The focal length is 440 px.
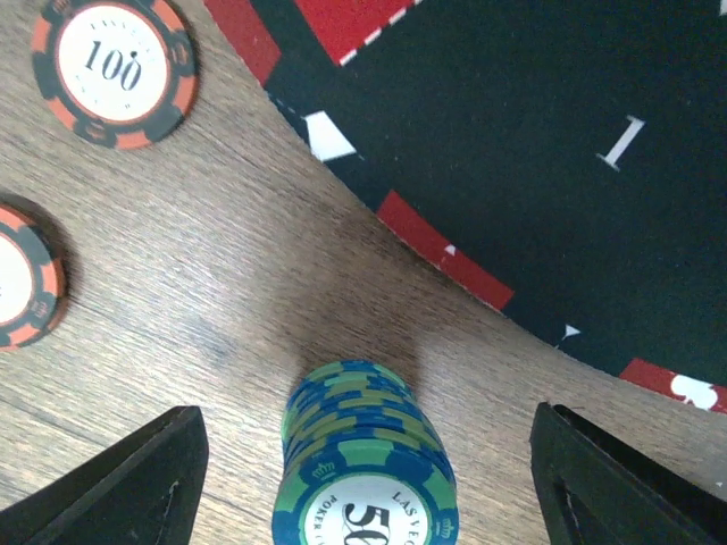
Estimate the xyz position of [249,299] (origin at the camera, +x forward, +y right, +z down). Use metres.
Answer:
(0.125, -0.032, 0.008)

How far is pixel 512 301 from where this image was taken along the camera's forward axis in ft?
0.402

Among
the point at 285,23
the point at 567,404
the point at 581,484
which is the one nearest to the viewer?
the point at 581,484

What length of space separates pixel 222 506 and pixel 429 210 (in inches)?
4.42

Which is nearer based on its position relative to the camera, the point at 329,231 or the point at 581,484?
the point at 581,484

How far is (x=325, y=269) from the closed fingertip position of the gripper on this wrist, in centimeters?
4.6

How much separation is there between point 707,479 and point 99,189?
0.201 meters

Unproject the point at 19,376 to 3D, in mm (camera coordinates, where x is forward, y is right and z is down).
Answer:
(129, -101, 31)

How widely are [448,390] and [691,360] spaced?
0.070 meters

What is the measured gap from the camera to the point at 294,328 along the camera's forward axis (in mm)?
127

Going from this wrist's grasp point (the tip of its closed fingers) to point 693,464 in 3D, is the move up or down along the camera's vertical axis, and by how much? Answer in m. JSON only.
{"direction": "down", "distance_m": 0.026}

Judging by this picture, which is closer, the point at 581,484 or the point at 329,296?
the point at 581,484

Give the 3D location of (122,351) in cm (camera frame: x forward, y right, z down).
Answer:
(12.8, -7.0, 2.3)

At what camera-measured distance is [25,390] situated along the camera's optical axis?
0.130 metres

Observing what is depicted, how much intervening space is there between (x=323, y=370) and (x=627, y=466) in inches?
3.12

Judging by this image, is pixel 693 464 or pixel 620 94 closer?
pixel 620 94

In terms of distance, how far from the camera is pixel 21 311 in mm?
119

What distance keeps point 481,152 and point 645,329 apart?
69mm

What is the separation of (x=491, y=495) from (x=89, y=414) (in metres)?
0.126

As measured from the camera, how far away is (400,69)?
110 millimetres

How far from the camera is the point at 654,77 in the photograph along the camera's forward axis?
0.362ft

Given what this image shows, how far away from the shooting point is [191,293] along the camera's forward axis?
4.89 inches

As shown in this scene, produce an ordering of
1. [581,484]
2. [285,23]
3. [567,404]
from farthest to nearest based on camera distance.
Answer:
[567,404], [285,23], [581,484]

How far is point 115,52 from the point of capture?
10.8cm

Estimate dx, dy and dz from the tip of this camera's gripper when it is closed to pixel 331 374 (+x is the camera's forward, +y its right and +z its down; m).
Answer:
(0.026, -0.010, -0.007)

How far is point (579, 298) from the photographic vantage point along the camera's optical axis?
0.402 ft

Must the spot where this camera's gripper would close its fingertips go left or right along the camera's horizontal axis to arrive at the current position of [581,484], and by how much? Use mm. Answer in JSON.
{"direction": "right", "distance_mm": 35}
